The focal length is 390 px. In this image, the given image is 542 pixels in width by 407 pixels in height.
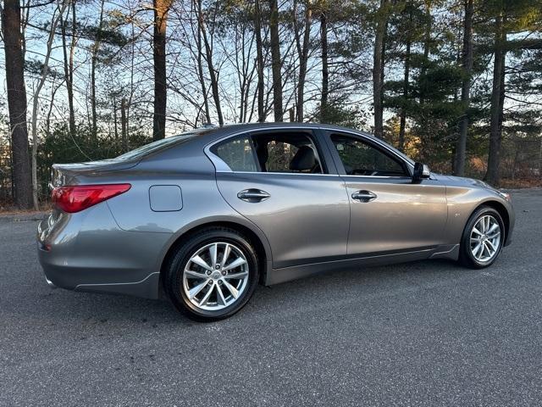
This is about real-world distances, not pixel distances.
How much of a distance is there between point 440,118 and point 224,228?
1567 centimetres

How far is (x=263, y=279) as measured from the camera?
3.37 metres

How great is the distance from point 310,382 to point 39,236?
2315 millimetres

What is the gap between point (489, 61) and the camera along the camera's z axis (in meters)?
19.9

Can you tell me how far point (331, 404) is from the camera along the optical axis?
2.16 meters

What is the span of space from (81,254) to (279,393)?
1.63 metres

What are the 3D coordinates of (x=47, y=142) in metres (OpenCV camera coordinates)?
(-6.57, -1.78, 11.54)

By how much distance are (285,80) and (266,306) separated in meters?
8.77

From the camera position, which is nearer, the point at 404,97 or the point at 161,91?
the point at 161,91

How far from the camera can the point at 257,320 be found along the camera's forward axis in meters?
3.21

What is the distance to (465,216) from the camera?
433 cm

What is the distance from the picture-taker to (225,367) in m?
2.53

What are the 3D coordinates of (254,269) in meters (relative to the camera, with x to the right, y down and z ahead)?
(-0.14, 0.54, 3.25)

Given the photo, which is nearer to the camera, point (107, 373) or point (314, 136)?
point (107, 373)

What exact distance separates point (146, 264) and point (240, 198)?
34.3 inches

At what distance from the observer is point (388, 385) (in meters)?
2.33

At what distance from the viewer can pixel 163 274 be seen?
9.74ft

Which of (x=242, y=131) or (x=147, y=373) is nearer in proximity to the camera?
(x=147, y=373)

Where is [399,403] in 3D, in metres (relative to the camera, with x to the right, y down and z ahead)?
(0.71, 1.10, 2.16)

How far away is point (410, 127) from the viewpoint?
1706 centimetres

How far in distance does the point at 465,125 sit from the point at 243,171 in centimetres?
1677

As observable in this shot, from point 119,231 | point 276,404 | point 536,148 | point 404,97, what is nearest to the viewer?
point 276,404

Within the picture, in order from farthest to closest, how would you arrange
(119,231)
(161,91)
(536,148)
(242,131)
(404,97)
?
(536,148)
(404,97)
(161,91)
(242,131)
(119,231)
